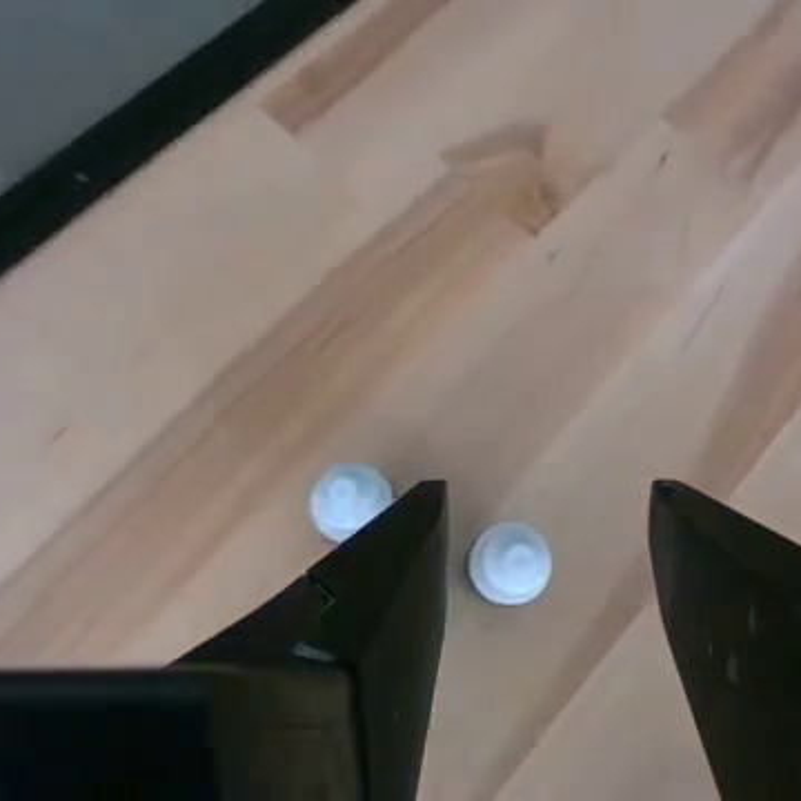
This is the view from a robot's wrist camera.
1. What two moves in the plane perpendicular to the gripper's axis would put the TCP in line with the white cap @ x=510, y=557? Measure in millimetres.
Left: 7mm, down: 24mm.
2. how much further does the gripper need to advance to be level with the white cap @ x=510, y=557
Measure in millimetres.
About 28mm.
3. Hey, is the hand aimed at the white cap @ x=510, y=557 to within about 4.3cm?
Yes
